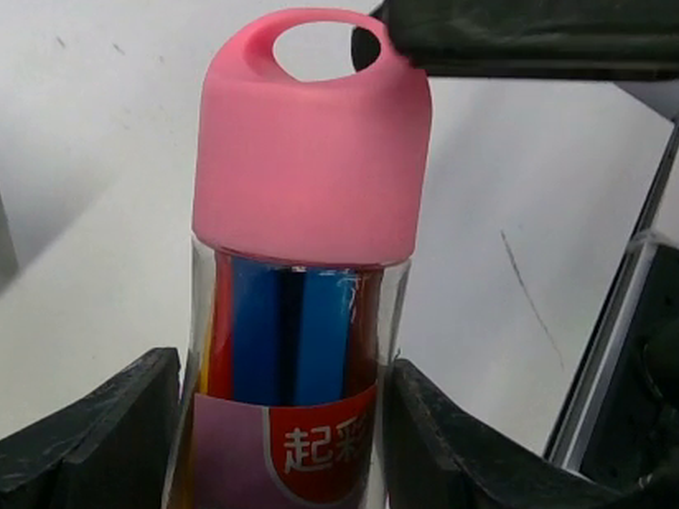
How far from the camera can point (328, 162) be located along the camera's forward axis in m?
0.104

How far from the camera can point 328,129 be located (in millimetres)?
103

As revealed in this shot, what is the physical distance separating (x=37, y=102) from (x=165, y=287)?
148 millimetres

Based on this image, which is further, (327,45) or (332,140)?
(327,45)

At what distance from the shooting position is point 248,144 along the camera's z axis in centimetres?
10.4

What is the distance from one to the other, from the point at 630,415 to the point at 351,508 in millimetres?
335

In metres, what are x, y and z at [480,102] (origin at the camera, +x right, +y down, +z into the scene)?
(0.108, -0.116, 0.515)

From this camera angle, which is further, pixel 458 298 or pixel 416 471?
pixel 458 298

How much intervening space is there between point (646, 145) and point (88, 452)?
0.558 meters

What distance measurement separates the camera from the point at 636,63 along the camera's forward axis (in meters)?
0.079

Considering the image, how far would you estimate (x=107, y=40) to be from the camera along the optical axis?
1.434 ft

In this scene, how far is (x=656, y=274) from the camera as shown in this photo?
46.4 centimetres

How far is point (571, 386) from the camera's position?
1.386ft

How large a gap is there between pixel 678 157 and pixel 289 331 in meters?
0.525

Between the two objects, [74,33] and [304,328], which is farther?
[74,33]

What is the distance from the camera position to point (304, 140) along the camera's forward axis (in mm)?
103

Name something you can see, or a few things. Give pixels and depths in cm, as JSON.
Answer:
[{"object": "pink tube", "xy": [305, 162], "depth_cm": 10.3}]

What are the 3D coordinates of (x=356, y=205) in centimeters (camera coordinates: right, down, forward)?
(0.3, -0.8, 10.6)
